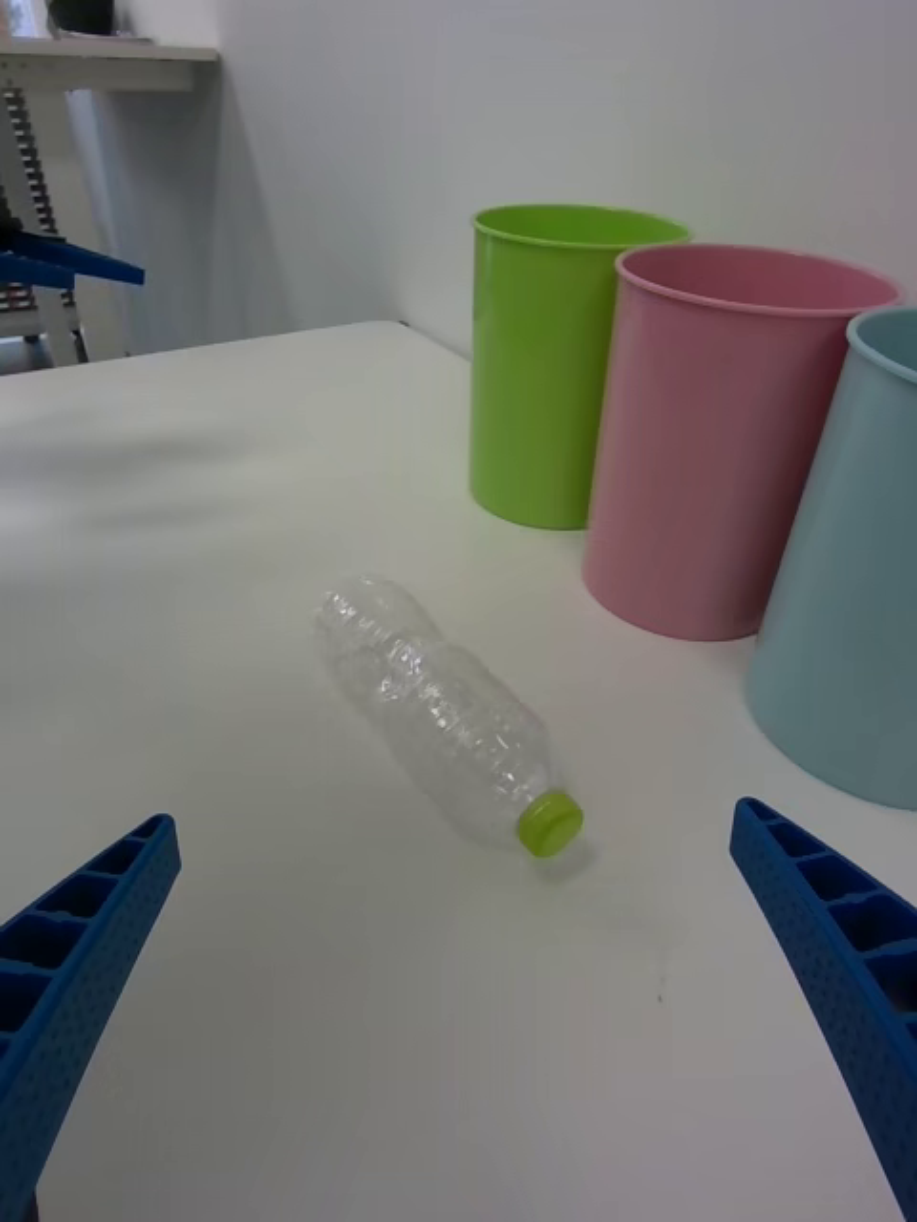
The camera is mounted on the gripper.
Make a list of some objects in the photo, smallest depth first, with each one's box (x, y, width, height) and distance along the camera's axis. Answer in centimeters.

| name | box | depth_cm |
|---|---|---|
| clear plastic bottle | [315, 577, 268, 280] | 38.2 |
| light blue bin | [747, 307, 170, 503] | 39.1 |
| pink bin | [585, 244, 317, 396] | 40.2 |
| green bin | [470, 204, 222, 325] | 51.2 |

